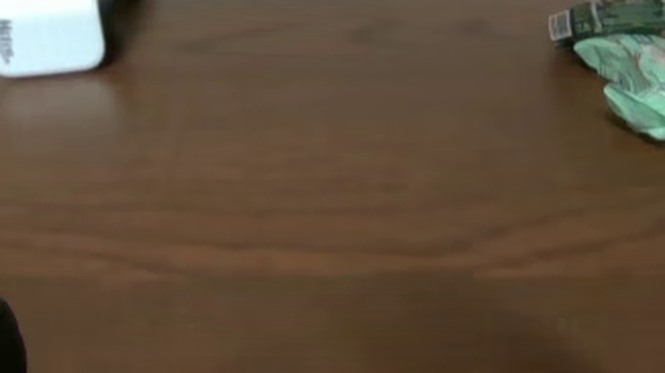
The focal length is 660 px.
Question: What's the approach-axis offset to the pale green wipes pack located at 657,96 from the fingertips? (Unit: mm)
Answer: Looks like 286 mm.

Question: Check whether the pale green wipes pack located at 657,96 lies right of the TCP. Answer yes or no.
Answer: Yes.

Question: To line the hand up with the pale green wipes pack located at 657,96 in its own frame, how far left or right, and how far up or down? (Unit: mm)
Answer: Move 189 mm to the right and 93 mm down.

